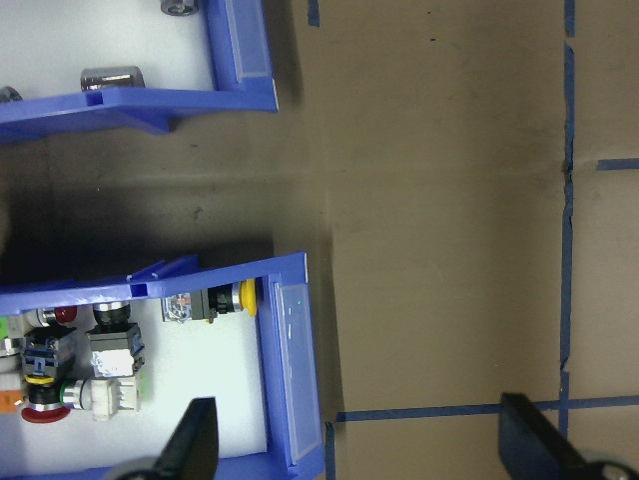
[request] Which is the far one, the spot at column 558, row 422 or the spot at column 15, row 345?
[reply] spot at column 558, row 422
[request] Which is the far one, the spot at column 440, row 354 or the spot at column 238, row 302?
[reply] spot at column 440, row 354
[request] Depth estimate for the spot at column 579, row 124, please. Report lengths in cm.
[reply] 43.6
